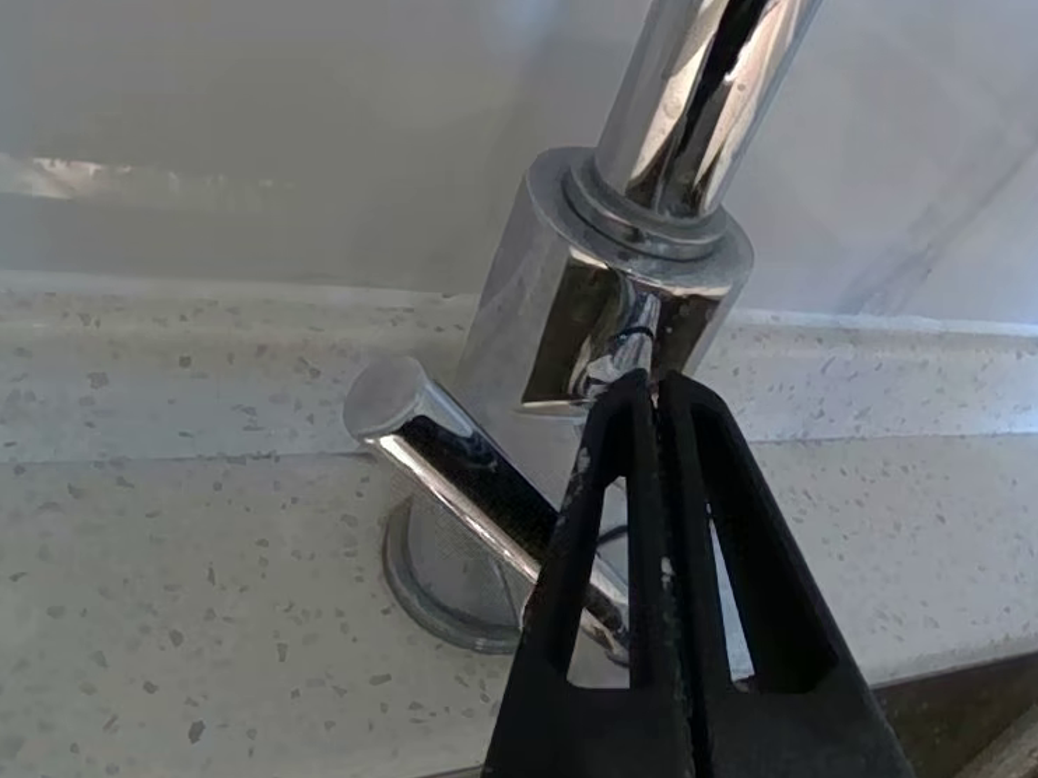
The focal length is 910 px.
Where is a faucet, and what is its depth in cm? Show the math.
Pixel: (621, 256)
Opposite edges: (514, 201), (713, 329)
Size in the image = sqrt((713 - 514)^2 + (329 - 201)^2) = 237 px
Physical size ≈ 5.4 cm
Depth = focal length * physical size / size in the image = 910 * 5.4 / 237 = 20.7 cm
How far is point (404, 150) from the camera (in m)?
0.236
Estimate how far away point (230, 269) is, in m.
0.242
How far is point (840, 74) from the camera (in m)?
0.281
